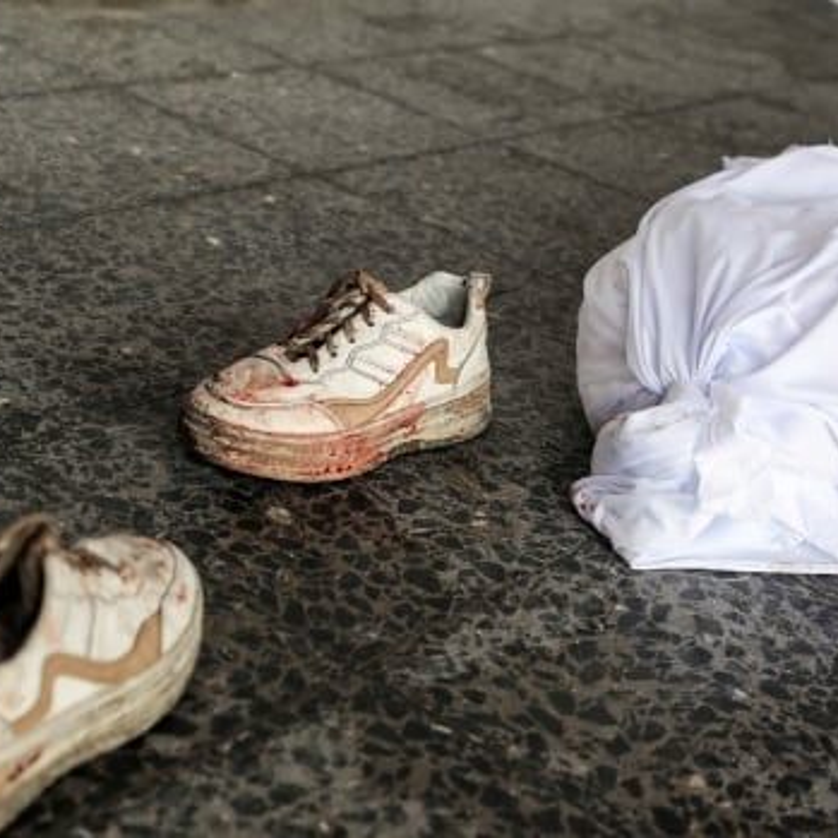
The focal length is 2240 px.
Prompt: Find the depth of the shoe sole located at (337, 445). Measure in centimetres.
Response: 169.9 centimetres.

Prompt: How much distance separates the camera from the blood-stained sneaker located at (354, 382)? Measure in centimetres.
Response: 170.3 centimetres.

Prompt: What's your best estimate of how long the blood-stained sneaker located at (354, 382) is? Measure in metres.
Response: 0.240 metres.

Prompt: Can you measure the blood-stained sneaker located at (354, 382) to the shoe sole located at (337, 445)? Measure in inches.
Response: 1.9 inches.

